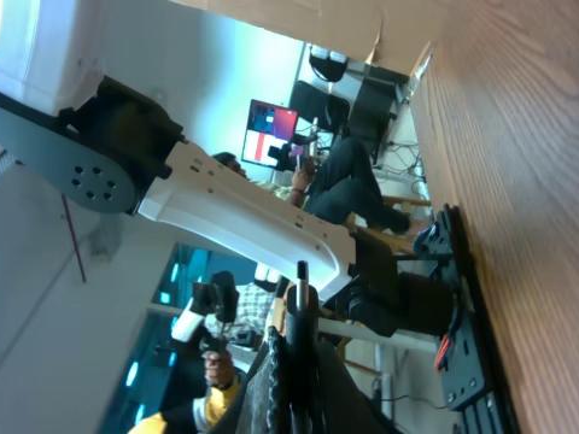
Q: How far is the point at (19, 396) from where the picture was taken? Tell me briefly.
A: 378.5 centimetres or so.
Q: Estimate the distance between the camera and the point at (255, 404). Tell me briefly.
A: Approximately 6.4 centimetres.
Q: I want to know how far the point at (512, 280) is from the camera. Tell me briefly.
A: Approximately 35.8 centimetres.
Q: Give the 3D distance separating the point at (19, 396) and the point at (304, 328). Tell me briefly.
A: ~477.9 centimetres
Q: Can you tell if the point at (560, 100) is more than 20 centimetres away from the camera? Yes or no?
A: yes
Q: So how far away from us is the point at (304, 328) in this picture? Tell me briefly.
A: Approximately 8.7 centimetres.
